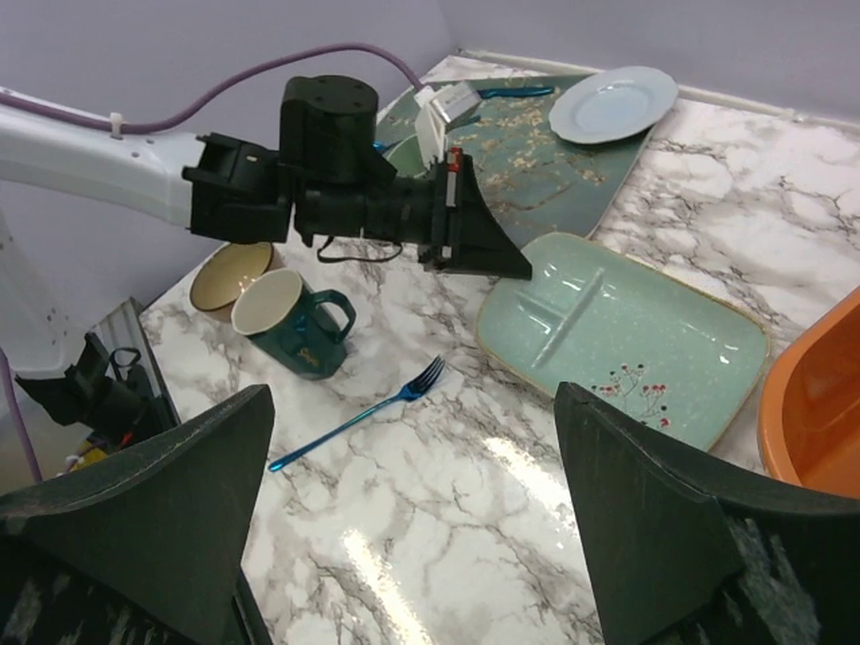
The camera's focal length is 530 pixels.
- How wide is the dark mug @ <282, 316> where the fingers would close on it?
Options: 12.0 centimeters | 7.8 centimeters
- 7.8 centimeters
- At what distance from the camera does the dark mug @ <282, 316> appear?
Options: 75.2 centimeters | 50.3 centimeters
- 50.3 centimeters
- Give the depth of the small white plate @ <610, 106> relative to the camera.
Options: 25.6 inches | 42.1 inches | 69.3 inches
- 25.6 inches
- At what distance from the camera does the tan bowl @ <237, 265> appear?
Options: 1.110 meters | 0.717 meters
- 0.717 meters
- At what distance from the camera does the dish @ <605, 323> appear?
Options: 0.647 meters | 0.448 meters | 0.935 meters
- 0.448 meters
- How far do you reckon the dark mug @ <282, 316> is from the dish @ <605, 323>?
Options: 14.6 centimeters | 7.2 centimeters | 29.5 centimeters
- 29.5 centimeters
